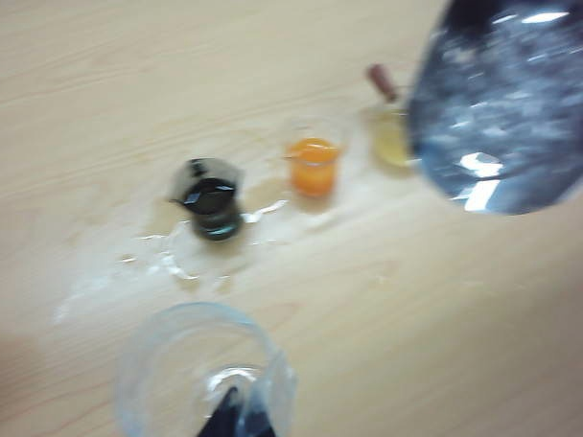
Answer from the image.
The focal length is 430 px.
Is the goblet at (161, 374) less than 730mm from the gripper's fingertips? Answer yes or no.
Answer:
Yes
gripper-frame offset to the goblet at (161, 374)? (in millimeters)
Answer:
left by 96, down by 203 and forward by 197
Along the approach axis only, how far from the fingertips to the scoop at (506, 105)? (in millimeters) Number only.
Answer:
169
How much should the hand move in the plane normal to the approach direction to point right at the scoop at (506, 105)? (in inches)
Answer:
right by 4.9 and up by 1.0
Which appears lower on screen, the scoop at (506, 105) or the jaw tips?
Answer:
The jaw tips
